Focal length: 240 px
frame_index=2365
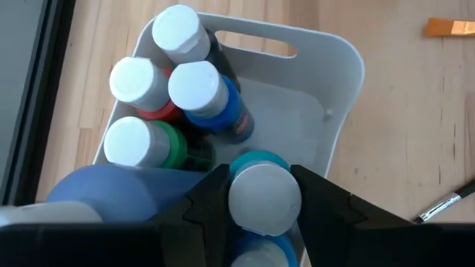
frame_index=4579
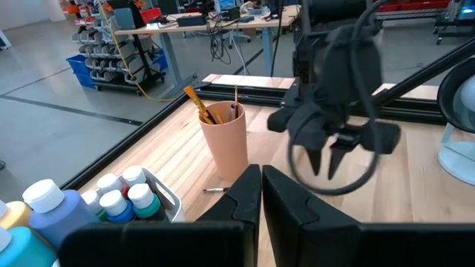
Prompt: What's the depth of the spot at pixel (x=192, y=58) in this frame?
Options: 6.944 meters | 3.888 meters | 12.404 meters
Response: 3.888 meters

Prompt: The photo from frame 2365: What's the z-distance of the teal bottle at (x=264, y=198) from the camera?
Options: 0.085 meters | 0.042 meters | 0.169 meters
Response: 0.085 meters

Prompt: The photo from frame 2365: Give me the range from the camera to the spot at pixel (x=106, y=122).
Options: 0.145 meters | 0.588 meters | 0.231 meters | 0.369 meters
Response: 0.231 meters

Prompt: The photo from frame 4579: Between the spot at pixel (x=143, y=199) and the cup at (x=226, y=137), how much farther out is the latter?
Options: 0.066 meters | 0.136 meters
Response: 0.066 meters

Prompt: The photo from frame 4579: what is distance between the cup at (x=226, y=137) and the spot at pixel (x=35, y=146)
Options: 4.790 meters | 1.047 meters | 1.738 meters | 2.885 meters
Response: 2.885 meters

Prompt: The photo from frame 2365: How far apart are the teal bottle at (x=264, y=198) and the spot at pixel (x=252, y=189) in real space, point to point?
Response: 0.005 meters

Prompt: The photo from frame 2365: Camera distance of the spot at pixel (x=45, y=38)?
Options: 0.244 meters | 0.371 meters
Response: 0.244 meters

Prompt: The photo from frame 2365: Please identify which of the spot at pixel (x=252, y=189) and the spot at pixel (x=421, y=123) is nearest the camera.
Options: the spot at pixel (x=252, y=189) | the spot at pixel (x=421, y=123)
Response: the spot at pixel (x=252, y=189)

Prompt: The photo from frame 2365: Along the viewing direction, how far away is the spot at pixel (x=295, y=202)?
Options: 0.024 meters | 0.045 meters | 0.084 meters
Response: 0.084 meters

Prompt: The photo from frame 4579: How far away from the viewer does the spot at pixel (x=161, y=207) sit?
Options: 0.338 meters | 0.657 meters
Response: 0.338 meters

